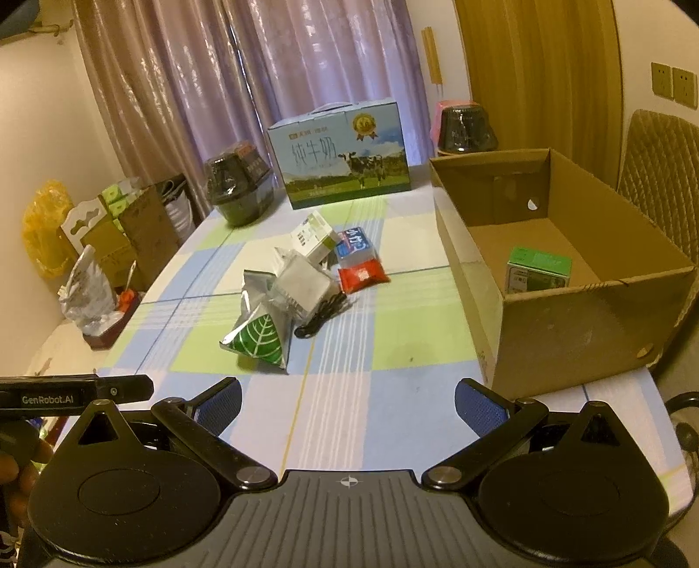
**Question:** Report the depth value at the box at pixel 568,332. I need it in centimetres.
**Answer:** 21 cm.

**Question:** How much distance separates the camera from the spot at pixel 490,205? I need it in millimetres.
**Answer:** 475 mm.

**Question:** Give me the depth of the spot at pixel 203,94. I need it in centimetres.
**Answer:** 131 cm.

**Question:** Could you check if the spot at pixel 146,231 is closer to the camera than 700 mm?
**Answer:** No.

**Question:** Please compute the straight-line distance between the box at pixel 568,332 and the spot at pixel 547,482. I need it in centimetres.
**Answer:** 21 cm.

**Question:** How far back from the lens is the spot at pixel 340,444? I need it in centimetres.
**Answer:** 28 cm.

